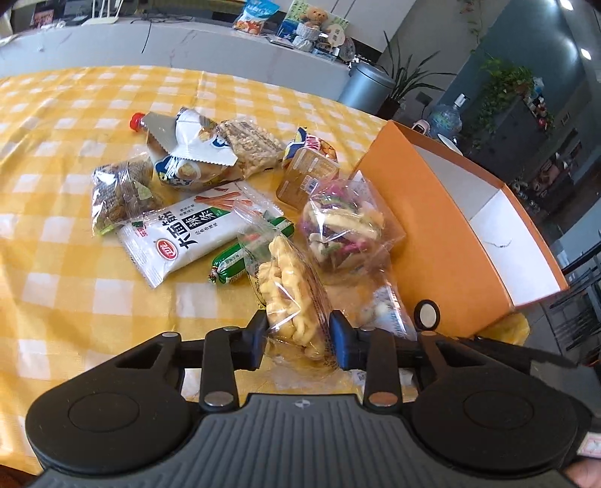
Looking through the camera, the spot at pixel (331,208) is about 9 inches away.
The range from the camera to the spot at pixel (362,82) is 52 inches.
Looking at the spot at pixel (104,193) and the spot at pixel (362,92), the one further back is the spot at pixel (362,92).
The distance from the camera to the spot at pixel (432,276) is 8 inches.
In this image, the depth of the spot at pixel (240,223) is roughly 9 inches.
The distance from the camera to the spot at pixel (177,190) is 9 inches.
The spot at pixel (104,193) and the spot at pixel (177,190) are 3 inches apart.
